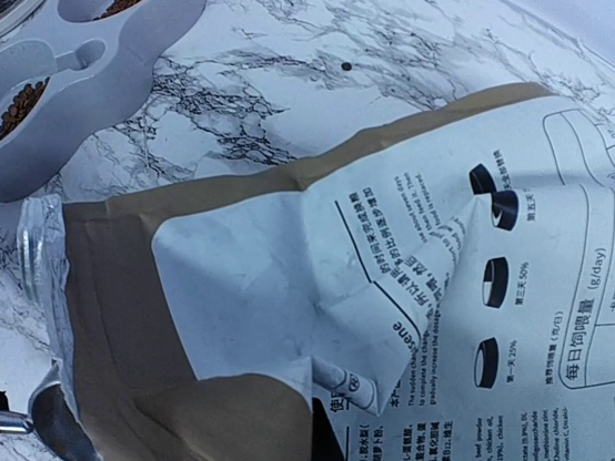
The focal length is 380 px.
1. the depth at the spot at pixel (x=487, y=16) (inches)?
Somewhere near 13.6 in.
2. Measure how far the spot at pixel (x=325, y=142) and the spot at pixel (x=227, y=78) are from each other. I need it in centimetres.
The distance is about 10.5 cm.
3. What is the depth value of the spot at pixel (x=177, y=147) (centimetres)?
Its depth is about 28.1 cm.
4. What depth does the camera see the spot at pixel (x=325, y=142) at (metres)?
It's roughly 0.285 m from the lens.
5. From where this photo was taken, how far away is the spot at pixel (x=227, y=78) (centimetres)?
It's about 30.3 cm away.
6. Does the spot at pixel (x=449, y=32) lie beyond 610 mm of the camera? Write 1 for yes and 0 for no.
0
